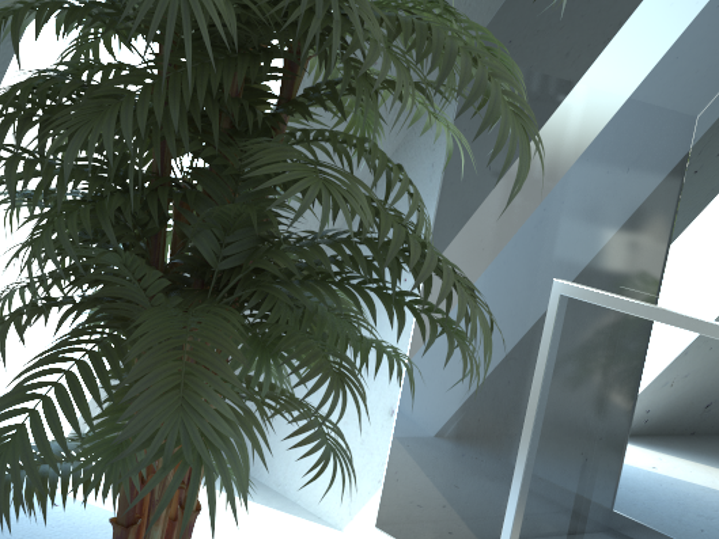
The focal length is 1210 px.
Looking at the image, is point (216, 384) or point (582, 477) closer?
point (216, 384)

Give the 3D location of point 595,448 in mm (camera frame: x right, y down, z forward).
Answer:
(534, 406, 2693)

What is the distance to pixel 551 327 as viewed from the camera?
2660 mm

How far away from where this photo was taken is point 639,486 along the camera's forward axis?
2.59m

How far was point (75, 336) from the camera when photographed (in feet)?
5.64

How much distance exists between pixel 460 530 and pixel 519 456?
409mm

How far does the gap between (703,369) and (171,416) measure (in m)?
1.45

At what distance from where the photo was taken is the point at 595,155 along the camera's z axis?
2.77 m

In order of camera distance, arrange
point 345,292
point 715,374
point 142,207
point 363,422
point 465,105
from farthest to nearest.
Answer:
point 363,422
point 715,374
point 142,207
point 345,292
point 465,105

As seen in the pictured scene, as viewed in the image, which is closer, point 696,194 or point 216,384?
point 216,384

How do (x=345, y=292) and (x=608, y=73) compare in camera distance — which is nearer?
(x=345, y=292)

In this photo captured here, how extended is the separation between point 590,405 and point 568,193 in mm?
503

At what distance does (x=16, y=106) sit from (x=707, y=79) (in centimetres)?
151

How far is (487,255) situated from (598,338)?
1.40 ft

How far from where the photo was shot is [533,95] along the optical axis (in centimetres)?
295

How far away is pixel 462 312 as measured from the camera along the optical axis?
1510 mm

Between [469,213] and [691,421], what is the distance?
0.86m

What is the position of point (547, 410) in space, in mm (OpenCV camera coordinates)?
(443, 334, 2821)

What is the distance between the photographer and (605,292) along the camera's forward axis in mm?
2551

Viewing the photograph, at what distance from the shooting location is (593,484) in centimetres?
269

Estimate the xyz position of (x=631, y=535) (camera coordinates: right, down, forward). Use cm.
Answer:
(59, 58, 259)

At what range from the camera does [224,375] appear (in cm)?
142

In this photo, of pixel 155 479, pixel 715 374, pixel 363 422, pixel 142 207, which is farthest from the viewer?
pixel 363 422
